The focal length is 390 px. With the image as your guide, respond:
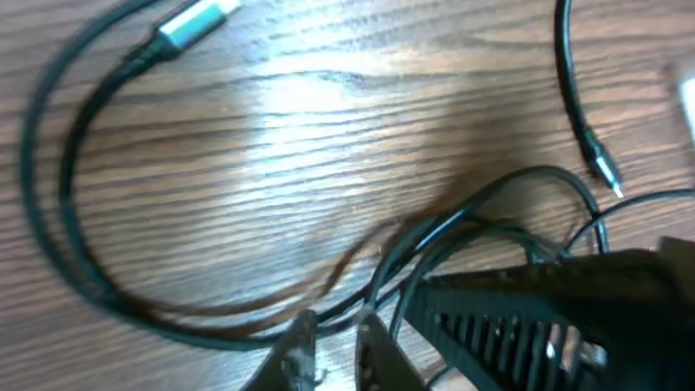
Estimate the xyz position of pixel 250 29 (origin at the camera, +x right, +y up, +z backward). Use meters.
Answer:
(-0.035, 0.059, -0.138)

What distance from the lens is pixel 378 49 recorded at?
6.07 inches

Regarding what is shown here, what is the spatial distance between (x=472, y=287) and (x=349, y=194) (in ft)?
0.196

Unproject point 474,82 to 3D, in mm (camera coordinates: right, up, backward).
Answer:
(56, 50, -171)

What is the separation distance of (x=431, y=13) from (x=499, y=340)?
126 millimetres

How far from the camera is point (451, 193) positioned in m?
0.179

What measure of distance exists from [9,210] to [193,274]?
0.206 feet

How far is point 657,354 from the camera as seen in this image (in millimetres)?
94

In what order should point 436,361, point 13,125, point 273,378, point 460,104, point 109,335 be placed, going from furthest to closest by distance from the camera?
point 436,361 → point 460,104 → point 109,335 → point 13,125 → point 273,378

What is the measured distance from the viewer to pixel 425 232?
0.573ft

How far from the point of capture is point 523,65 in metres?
0.177

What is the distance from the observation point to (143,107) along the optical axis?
0.132 meters

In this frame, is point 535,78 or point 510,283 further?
point 535,78

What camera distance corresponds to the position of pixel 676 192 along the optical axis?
0.738ft

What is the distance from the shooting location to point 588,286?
0.110 meters

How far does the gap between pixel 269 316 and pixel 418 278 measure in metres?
0.064

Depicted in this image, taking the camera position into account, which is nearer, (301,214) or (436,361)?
(301,214)

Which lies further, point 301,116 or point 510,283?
point 301,116

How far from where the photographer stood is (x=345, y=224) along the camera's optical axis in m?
0.165

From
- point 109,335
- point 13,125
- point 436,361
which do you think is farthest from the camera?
point 436,361

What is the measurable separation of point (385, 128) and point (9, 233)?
0.139 m

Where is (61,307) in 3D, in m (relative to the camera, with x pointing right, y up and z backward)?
(-0.102, -0.040, -0.137)

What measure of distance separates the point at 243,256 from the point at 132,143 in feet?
0.188
